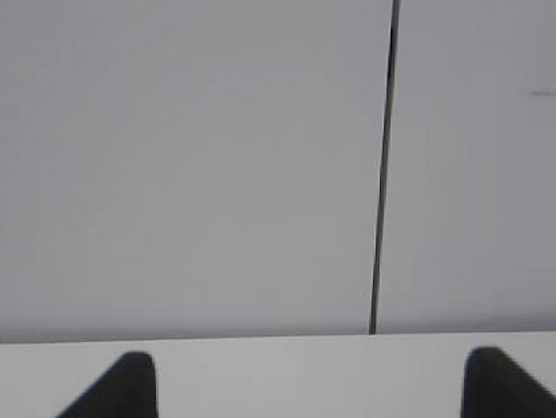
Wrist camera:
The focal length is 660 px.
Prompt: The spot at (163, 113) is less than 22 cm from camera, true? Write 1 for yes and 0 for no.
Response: 0

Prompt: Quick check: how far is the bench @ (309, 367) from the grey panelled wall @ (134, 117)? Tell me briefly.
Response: That's roughly 26 cm.

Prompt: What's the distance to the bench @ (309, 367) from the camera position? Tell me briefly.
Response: Approximately 58 cm.

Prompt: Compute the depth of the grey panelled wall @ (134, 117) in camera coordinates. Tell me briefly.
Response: 53 cm from the camera.

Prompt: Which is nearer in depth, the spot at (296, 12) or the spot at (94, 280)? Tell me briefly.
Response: It looks like the spot at (296, 12) is nearer.

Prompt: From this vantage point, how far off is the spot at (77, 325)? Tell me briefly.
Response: It's 61 cm away.

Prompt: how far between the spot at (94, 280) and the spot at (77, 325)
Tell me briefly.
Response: Around 5 cm.

